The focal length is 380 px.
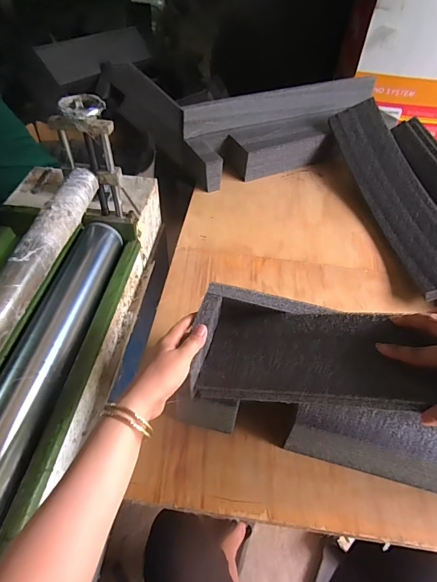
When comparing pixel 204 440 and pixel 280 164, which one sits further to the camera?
pixel 280 164

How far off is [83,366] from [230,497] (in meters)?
0.28

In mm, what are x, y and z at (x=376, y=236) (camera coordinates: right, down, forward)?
(353, -122, 848)

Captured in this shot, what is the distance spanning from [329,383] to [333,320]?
3.49 inches

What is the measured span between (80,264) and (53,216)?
0.466 feet

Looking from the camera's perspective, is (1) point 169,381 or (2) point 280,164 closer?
(1) point 169,381

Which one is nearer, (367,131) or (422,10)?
(367,131)

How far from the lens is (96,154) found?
0.63 m

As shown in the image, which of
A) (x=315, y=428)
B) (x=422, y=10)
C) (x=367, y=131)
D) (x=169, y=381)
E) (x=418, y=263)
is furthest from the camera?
(x=422, y=10)

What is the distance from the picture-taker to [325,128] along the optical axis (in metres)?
1.01

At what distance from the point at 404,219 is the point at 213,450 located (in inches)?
25.14

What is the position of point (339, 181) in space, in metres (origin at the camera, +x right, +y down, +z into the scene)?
(0.313, -0.283, 0.981)

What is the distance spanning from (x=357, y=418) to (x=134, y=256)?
1.566 feet

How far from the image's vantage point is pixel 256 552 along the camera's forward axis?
3.542ft

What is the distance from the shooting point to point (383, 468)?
50.6cm

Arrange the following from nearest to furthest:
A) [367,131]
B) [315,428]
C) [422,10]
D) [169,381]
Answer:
[169,381], [315,428], [367,131], [422,10]

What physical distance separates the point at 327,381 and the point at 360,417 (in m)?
0.11

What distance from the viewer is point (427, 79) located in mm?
1211

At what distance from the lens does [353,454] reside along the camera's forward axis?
1.647 feet

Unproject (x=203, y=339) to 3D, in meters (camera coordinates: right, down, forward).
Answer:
(-0.018, 0.060, 0.468)

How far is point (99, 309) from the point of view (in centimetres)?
63.5

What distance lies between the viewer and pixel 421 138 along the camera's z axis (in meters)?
0.92

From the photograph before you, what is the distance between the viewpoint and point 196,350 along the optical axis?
0.45 m
